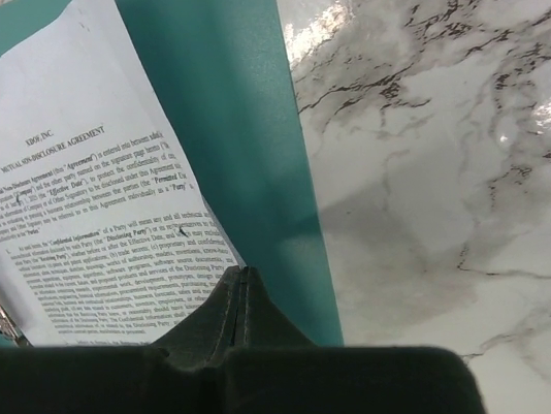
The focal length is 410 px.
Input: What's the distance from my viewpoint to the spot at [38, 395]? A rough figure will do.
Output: 3 centimetres
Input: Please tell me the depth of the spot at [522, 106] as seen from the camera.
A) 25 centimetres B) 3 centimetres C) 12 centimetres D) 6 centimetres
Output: C
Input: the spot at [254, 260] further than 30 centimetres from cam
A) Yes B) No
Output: B
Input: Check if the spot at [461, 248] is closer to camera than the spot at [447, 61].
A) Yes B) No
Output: B
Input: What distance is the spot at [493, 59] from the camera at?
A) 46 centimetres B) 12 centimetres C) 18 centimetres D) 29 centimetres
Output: B
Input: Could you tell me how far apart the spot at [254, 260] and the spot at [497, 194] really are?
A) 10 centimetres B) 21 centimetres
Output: A
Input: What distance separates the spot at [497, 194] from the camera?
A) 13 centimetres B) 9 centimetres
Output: A
